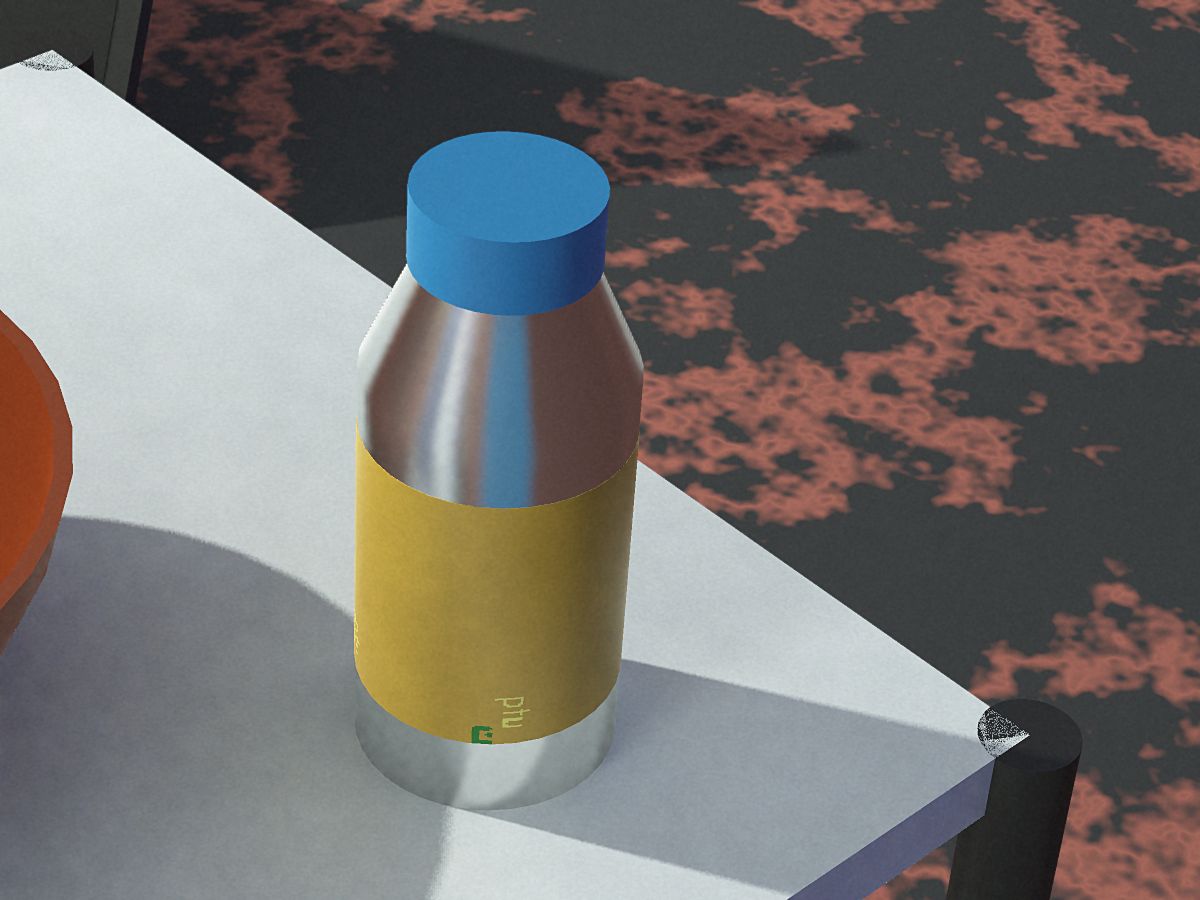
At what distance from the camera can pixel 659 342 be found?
1.01 metres

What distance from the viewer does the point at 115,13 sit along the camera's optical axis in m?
1.02

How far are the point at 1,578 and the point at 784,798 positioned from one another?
5.28 inches

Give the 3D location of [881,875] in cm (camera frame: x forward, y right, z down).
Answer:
(50.5, 4.7, 7.1)

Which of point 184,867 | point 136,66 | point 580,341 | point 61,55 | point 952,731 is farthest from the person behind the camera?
point 136,66

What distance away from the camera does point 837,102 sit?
1144 mm

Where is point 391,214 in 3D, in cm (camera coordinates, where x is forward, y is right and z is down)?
(106.7, -7.4, -8.3)

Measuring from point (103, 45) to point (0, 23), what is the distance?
39 mm

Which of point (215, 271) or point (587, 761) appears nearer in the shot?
point (587, 761)

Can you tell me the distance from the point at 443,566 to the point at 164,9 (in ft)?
2.44

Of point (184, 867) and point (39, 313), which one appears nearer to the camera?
point (184, 867)

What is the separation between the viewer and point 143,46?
102.2 centimetres

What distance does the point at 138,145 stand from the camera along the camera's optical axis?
64.9 centimetres

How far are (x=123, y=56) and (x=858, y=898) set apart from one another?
1.938 feet

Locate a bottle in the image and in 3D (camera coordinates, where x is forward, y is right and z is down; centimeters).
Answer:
(495, 481), at (45.5, -1.6, 0.5)

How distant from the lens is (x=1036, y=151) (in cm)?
112.4

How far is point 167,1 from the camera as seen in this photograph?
46.25 inches

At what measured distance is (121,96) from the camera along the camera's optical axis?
1021 millimetres
